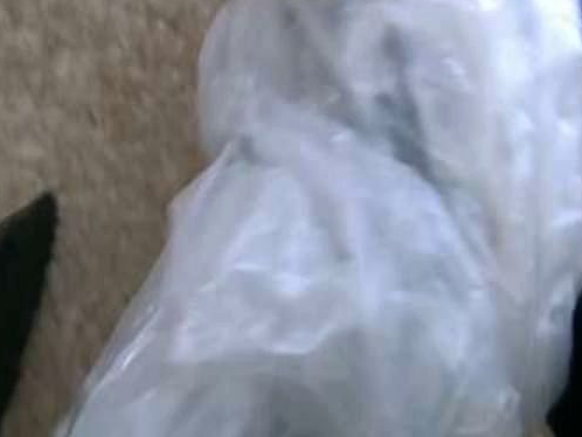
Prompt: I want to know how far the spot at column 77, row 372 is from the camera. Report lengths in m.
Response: 0.114 m

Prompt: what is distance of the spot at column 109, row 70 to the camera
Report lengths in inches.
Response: 5.2 in

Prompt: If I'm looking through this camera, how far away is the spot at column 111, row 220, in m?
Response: 0.123 m

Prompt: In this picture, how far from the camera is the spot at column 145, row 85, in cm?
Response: 13.3 cm

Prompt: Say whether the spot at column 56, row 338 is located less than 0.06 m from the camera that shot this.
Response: nope

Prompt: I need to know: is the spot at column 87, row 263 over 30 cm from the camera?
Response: nope

